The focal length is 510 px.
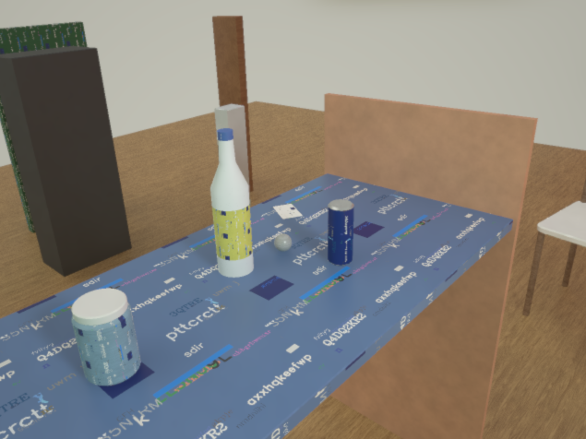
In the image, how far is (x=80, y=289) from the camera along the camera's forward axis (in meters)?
1.020

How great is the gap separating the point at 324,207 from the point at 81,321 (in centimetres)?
78.3

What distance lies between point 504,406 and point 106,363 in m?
1.654

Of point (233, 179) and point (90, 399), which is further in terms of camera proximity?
point (233, 179)

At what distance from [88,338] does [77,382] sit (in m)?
0.103

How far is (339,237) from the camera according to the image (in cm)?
105.3

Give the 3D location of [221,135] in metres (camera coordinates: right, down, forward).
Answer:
(-0.134, -0.159, 0.949)

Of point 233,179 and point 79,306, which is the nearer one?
point 79,306

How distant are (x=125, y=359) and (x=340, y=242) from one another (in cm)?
48.9

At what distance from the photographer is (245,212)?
3.307 ft

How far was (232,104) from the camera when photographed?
2.857m

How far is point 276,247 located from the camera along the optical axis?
3.733 feet

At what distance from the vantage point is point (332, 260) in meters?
1.082

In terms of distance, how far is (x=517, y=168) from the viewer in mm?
1228

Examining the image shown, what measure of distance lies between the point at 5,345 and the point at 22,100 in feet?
6.346

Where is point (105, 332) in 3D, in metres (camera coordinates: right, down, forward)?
(-0.271, 0.163, 0.723)

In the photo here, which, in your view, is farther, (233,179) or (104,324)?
(233,179)

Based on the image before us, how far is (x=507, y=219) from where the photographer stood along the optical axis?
1.273m

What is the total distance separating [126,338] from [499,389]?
5.563 feet

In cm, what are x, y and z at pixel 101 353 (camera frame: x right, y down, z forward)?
(-28.2, 19.7, 73.4)

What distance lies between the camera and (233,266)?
3.414ft
